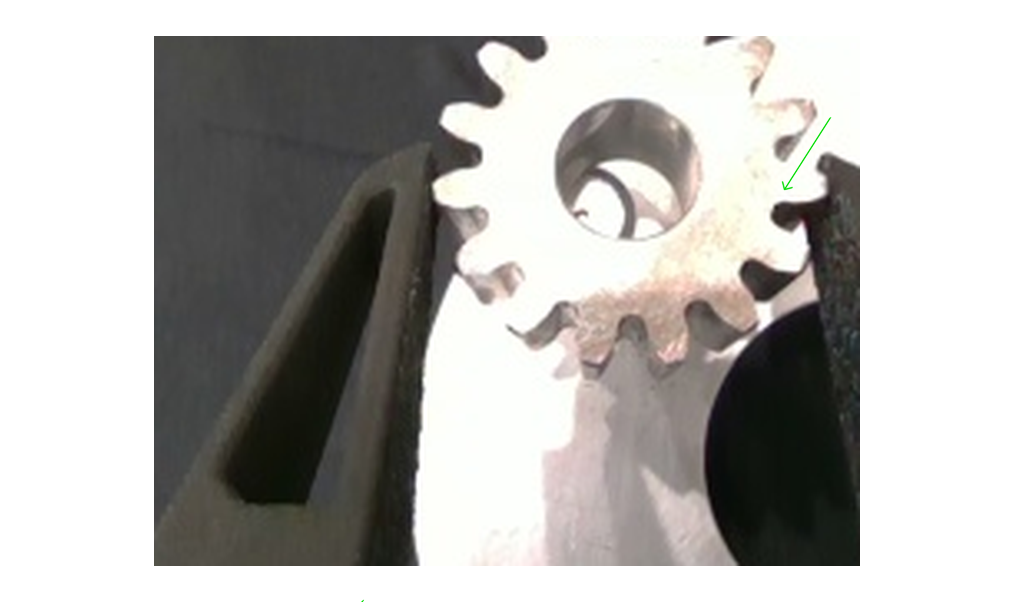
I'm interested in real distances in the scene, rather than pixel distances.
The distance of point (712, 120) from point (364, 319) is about 41 millimeters.
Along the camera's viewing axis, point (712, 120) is 109 millimeters out.
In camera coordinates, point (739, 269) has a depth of 107 millimeters.
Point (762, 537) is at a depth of 165 millimeters.
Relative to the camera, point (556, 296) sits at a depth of 107 millimeters.
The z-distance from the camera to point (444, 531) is 164 millimeters.
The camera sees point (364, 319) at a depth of 100 millimeters.
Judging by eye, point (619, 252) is 108 millimeters from the camera.
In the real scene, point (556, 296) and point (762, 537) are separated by 76 millimeters, point to point.
